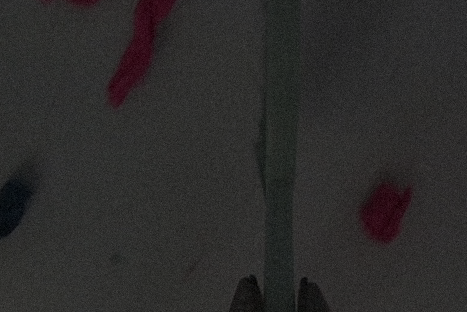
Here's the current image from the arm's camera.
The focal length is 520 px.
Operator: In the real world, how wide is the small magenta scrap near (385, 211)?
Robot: about 28 millimeters
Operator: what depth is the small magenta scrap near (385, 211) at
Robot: about 352 millimeters
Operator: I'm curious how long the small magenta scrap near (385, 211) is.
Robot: about 41 millimeters
